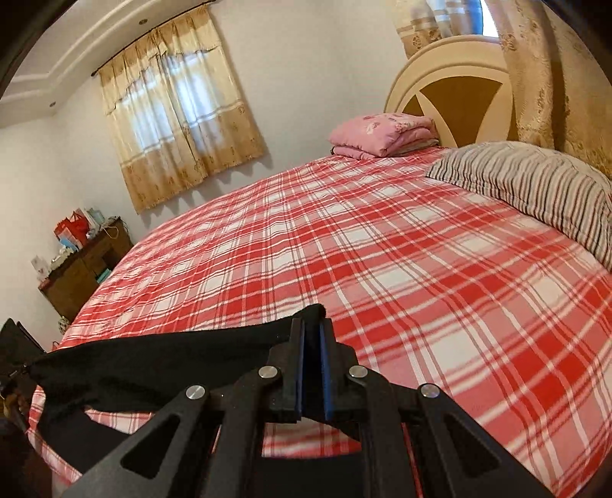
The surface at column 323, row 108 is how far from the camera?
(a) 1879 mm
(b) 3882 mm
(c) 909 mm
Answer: a
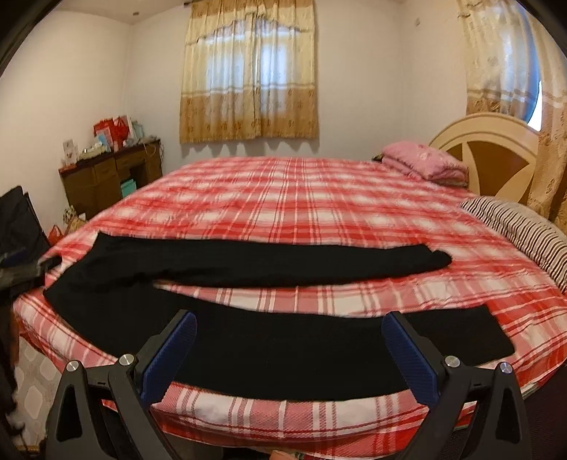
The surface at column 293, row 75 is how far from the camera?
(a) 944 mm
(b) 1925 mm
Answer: b
